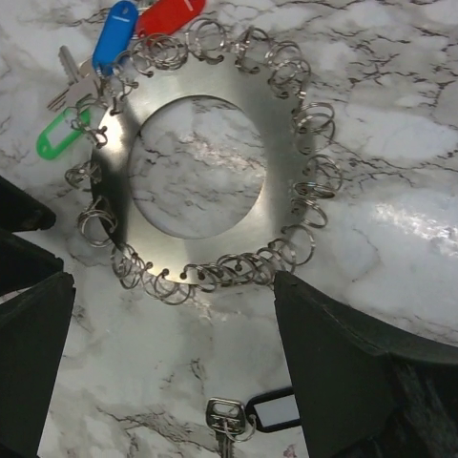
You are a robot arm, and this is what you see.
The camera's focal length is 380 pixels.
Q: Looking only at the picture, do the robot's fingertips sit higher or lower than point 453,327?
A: higher
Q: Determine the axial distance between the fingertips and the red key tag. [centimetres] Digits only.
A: 17.1
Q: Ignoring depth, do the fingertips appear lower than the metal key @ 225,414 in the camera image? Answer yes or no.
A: no
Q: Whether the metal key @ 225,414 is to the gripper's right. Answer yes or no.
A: yes
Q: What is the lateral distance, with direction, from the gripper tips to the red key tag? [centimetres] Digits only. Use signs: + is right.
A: -0.5
